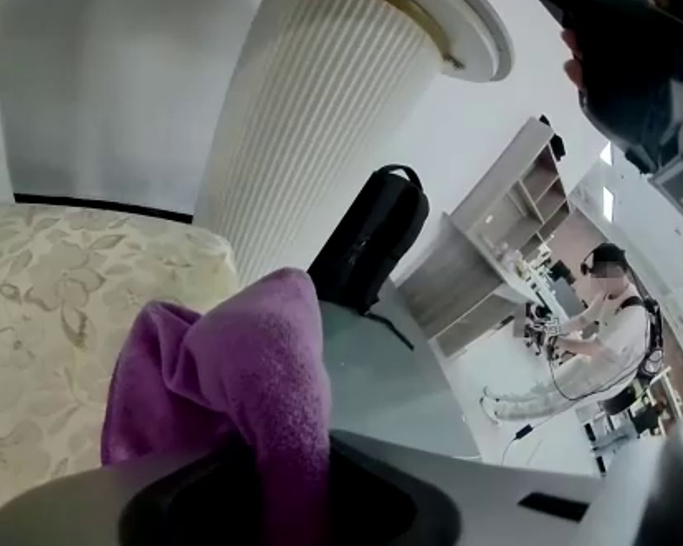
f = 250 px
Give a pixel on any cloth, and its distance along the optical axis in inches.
x=245, y=402, 2.8 inches
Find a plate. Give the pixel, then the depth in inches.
I don't see any plate in this image.
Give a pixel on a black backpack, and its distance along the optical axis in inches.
x=369, y=237, 31.3 inches
